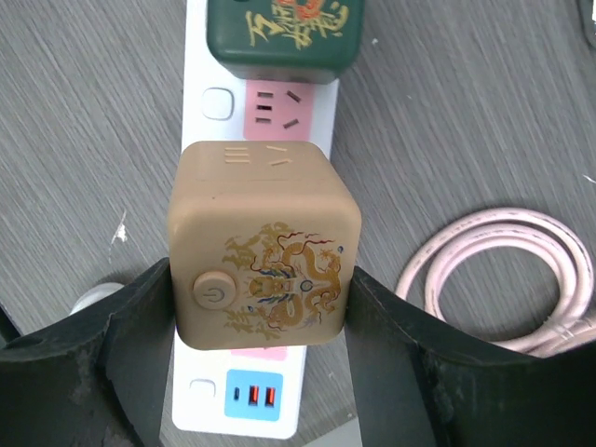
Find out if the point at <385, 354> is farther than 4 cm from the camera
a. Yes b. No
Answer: a
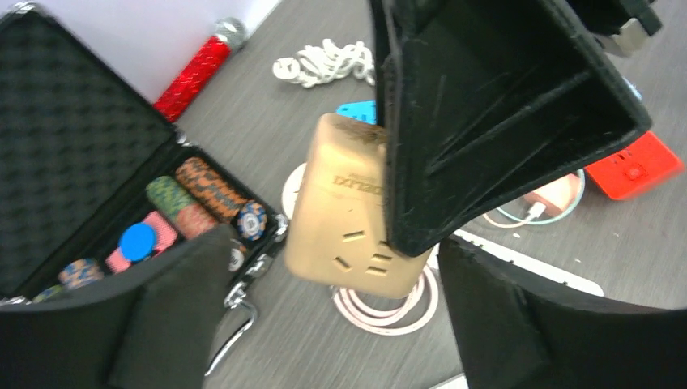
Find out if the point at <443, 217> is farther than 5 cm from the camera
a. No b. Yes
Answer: b
